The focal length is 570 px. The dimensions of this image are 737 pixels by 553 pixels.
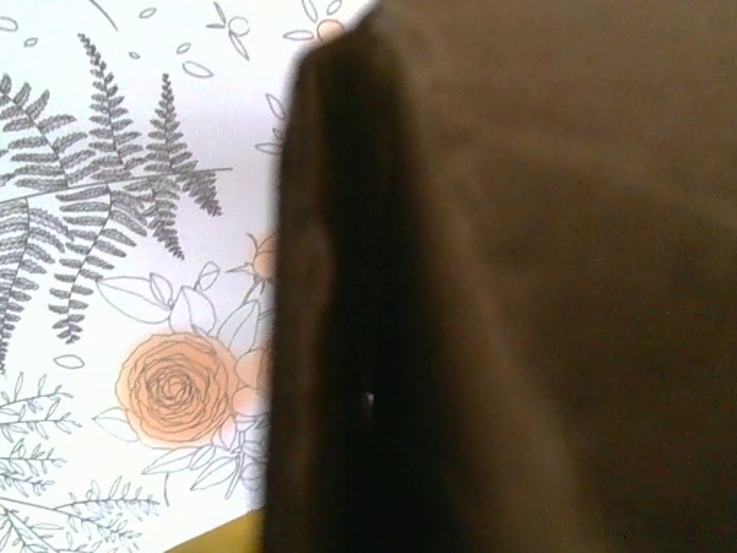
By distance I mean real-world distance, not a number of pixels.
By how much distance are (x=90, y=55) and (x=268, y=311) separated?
10.2 centimetres

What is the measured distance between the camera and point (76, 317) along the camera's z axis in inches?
7.35

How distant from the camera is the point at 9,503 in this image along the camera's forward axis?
0.603 feet

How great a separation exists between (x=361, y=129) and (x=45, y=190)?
0.344ft

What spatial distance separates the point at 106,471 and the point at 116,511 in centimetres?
1.5

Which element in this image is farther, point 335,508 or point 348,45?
point 348,45

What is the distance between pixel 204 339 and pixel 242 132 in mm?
73

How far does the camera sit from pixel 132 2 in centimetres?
18.8

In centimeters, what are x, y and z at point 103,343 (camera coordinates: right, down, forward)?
(-8.9, 2.3, 18.8)

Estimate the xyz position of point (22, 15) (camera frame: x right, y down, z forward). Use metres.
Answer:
(-0.110, -0.083, 0.181)

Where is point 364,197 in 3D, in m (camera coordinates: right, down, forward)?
(-0.001, -0.026, 0.186)

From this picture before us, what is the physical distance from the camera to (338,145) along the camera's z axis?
18.6cm

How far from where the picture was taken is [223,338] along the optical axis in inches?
7.73

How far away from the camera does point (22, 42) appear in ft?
0.59

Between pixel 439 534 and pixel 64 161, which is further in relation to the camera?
pixel 64 161

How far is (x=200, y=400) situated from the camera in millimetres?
195

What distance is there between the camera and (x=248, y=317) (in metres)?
0.20

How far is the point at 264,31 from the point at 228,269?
8.4cm

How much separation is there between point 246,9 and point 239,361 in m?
0.12

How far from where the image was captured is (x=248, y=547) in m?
0.07

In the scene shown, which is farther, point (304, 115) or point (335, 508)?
point (304, 115)
